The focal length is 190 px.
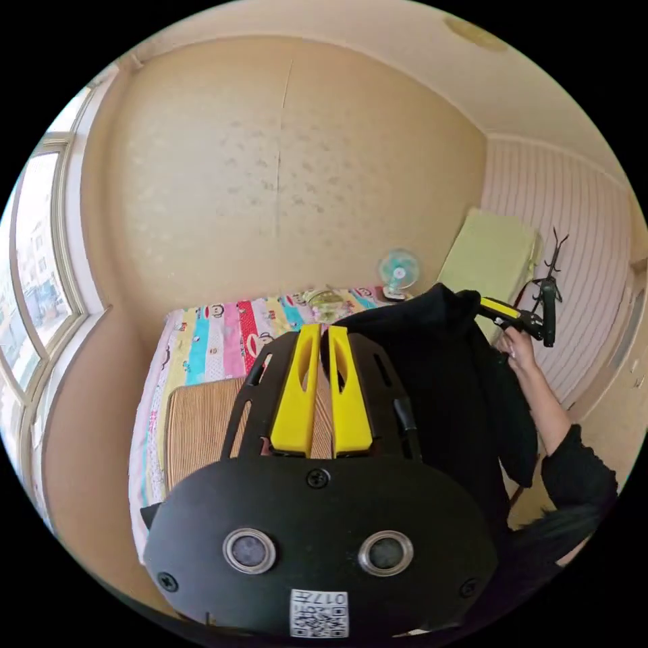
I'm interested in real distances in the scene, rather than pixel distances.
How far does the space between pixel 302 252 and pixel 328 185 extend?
2.266 ft

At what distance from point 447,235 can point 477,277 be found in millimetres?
763

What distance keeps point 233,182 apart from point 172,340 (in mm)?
1363

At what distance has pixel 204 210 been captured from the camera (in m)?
1.16

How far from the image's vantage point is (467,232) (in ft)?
7.01

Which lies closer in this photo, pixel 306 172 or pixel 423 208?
pixel 306 172

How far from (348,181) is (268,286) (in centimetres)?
130.3

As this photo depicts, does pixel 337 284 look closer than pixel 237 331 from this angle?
No

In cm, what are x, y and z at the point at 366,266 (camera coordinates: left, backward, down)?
(-45.6, -213.7, -75.4)

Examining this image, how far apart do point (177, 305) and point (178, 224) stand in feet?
2.56

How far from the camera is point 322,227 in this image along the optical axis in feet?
5.54

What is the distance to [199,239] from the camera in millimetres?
1287

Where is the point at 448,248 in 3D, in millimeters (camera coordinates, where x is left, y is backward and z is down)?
(-1862, -2418, -1267)

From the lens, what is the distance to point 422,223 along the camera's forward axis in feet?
6.58

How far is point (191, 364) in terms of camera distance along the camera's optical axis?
3.667ft

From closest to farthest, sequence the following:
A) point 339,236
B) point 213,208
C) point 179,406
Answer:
point 179,406 < point 213,208 < point 339,236

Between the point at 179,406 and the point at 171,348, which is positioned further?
the point at 171,348

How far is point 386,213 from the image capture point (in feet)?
5.89

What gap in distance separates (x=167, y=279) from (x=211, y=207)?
758mm

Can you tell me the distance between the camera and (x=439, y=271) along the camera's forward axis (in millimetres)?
2666

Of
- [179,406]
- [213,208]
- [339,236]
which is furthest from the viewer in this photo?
[339,236]

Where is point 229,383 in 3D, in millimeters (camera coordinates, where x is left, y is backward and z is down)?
(597, -1052, 316)

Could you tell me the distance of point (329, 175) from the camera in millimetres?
1378
